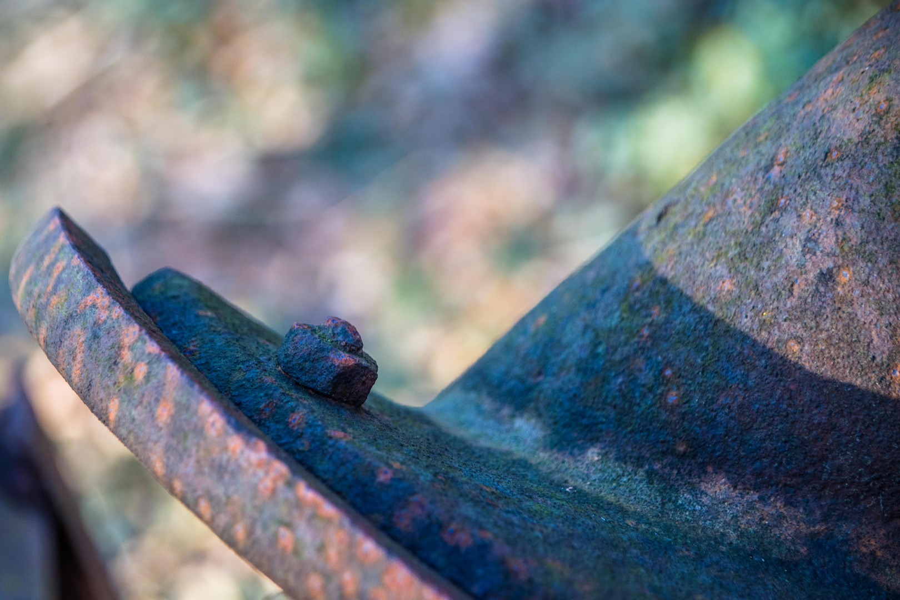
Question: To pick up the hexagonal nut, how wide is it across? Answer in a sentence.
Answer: In reality, the hexagonal nut is 2.0 cm wide.

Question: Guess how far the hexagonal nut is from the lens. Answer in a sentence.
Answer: The range from the camera to the hexagonal nut is 16.2 cm.

